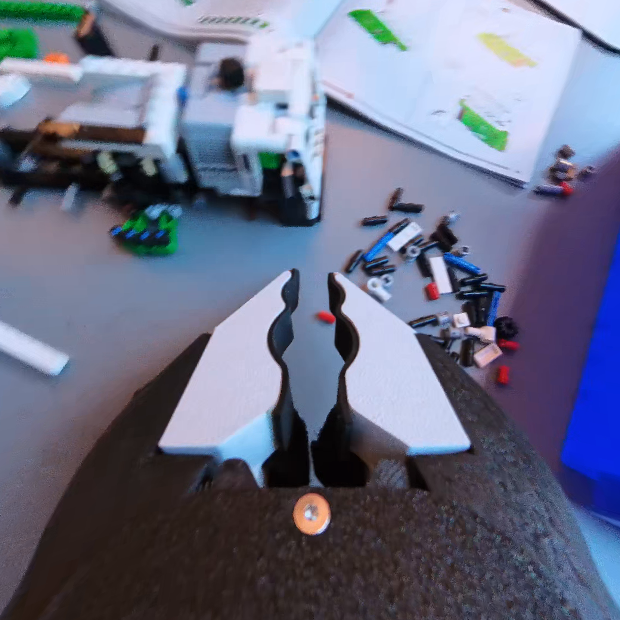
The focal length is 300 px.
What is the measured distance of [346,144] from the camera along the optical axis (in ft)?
0.705

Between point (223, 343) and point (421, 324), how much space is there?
12.3 cm

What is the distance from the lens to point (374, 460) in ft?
0.231

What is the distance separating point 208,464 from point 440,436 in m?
0.049

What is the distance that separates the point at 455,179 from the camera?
0.208 meters

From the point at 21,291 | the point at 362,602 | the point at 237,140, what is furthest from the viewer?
the point at 21,291

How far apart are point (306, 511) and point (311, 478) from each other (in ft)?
0.388

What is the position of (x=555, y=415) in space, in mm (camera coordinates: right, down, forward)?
(138, 59, 166)

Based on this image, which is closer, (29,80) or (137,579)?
(137,579)

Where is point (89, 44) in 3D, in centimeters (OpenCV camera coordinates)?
(-10.5, -12.8, 14.5)

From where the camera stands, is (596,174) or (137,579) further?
(596,174)

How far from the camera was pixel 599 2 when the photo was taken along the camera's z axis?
25.5 cm

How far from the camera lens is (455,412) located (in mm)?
70

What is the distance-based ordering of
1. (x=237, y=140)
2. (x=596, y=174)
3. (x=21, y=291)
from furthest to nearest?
(x=596, y=174) > (x=21, y=291) > (x=237, y=140)

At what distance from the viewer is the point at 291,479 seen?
0.156m

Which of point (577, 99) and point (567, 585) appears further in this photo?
point (577, 99)

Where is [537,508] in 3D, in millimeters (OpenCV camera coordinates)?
(41, 35, 53)

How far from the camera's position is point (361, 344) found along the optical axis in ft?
0.299

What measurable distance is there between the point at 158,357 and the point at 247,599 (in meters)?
0.152

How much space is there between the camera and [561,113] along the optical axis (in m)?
0.226

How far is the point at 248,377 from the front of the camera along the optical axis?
8.1cm

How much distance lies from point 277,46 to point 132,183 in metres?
0.104

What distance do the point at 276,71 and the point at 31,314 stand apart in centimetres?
18.8
